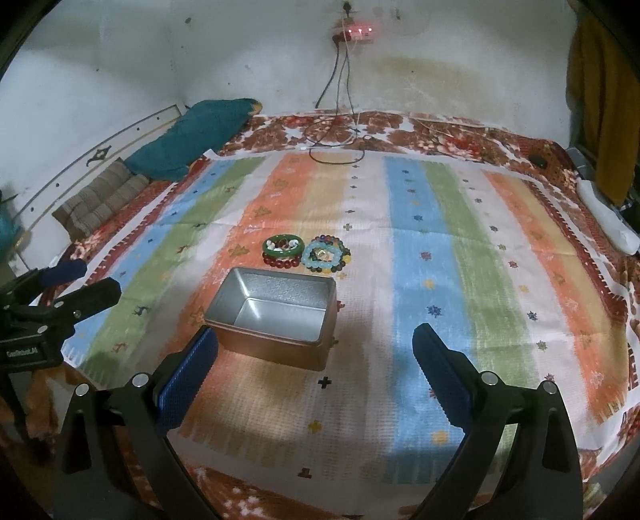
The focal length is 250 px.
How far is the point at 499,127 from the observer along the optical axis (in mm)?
789

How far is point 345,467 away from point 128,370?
319 mm

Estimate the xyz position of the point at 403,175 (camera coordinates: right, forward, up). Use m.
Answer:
(0.231, 0.618, 0.238)

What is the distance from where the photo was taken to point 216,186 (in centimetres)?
65.3

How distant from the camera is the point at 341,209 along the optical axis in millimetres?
509

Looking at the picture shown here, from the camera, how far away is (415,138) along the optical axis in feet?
2.62

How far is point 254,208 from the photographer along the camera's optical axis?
0.54 metres

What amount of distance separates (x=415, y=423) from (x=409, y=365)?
0.07 m

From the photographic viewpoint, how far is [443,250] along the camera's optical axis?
40.1 cm

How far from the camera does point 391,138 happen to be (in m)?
0.81

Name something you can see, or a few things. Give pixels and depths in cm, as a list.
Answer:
- empty silver metal tin (276,316): 32.9 cm

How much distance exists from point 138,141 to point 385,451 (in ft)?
4.41

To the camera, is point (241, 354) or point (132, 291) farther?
point (132, 291)

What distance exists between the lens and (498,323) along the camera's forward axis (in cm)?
28.6

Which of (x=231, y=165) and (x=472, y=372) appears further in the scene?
(x=231, y=165)

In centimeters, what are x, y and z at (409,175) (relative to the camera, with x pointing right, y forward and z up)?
(24.8, 61.6, 23.8)

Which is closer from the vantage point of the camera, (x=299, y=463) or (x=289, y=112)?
(x=299, y=463)

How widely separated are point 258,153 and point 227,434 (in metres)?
0.84
